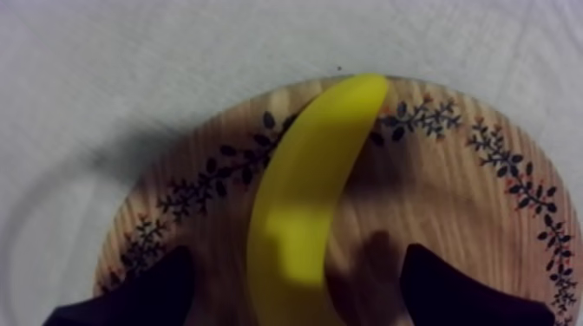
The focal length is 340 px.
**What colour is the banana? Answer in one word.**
Yellow

**How far into the scene is pixel [247, 236], counting from the camera, in inches? Digits only.**
6.5

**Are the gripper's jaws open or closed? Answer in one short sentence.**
The gripper's jaws are open.

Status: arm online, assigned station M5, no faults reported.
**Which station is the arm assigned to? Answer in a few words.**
Station M5

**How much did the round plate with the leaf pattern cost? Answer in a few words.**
Can't tell from the photo.

